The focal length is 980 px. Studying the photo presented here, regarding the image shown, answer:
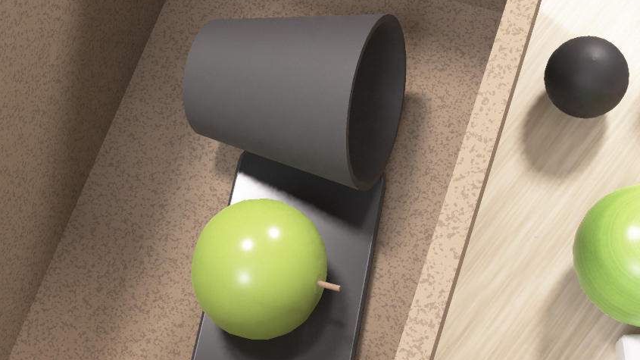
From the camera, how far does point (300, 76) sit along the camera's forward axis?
0.422 m

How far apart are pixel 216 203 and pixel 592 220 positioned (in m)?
0.179

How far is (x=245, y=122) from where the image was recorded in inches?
17.36

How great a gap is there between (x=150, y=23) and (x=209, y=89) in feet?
0.296

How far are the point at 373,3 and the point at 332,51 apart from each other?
0.353ft

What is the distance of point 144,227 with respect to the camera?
19.00 inches

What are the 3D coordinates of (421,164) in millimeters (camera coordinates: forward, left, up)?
(485, -50, 7)

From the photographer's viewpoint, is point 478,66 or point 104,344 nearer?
point 104,344

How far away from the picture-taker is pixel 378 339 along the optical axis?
1.497 feet

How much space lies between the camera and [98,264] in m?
0.478

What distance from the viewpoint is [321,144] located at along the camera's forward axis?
42.4 centimetres

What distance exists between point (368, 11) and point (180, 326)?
0.189 m

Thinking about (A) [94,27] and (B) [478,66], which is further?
(B) [478,66]

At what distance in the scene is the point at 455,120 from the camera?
49.2cm

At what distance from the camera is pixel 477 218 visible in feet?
1.563

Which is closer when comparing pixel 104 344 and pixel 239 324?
pixel 239 324

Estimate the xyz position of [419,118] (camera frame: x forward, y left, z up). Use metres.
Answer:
(0.493, -0.050, 0.031)
